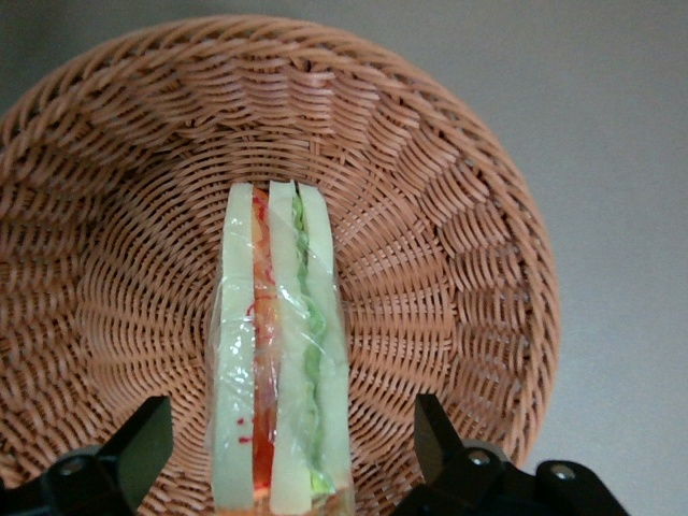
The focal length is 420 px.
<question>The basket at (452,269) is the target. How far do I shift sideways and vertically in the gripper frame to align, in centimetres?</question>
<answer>right 7.0 cm / up 3.8 cm</answer>
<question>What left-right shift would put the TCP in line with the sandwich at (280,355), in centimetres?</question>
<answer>left 1.2 cm</answer>
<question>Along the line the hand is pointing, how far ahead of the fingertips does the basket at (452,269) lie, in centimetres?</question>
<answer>7.1 cm</answer>
